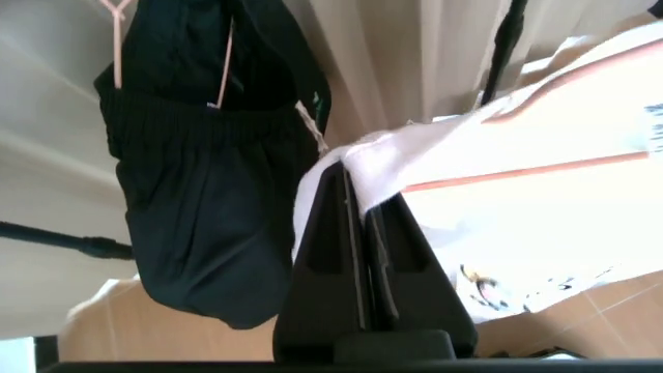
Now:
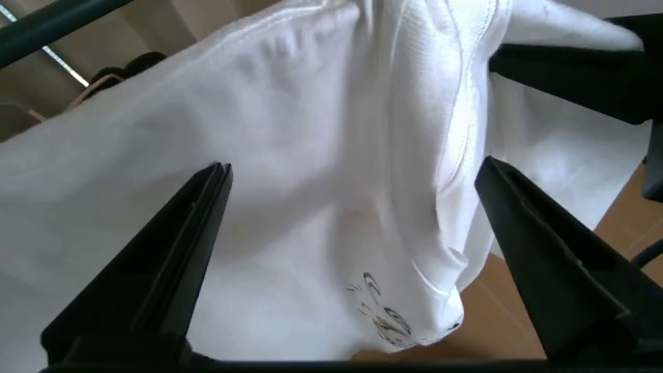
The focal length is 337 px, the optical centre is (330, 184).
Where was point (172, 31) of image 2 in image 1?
out of view
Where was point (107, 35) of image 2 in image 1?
out of view
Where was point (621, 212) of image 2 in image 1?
out of view
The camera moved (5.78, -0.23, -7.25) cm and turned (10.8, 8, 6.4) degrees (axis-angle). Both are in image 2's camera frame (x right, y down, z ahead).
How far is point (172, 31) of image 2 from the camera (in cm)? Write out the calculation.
Same point in image 1: out of view, so can't triangulate
Depth ≈ 55.3 cm
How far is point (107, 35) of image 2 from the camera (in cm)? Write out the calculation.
Same point in image 1: out of view, so can't triangulate
Depth ≈ 50.1 cm
